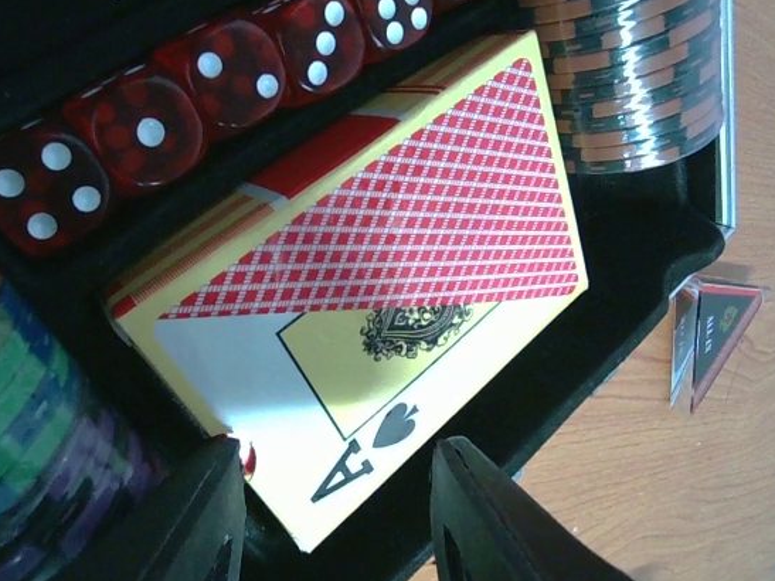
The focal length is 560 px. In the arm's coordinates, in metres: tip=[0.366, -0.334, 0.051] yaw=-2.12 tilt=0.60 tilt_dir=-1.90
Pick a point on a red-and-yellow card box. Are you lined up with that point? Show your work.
Red-and-yellow card box: pixel (343, 302)
Where the gripper would land if lowered straight down: (317, 452)
Gap right in the picture ≈ 0.006 m
Gap up in the picture ≈ 0.028 m
Picture right, in the arm's axes = (cos(yaw), sin(yaw)) = (cos(-2.12), sin(-2.12)) = (-0.522, -0.853)
Picture up, in the arm's axes = (-sin(yaw), cos(yaw)) = (0.853, -0.522)
Move = gap right * picture right + gap up * picture up = 0.006 * (-0.522, -0.853) + 0.028 * (0.853, -0.522) = (0.021, -0.020) m
Target = tip + move = (0.366, -0.334) + (0.021, -0.020) = (0.387, -0.354) m
Distance to move = sqrt(0.021^2 + (-0.020)^2) = 0.029 m
Lined up (within 0.02 m)? 0.029 >= 0.02, so no
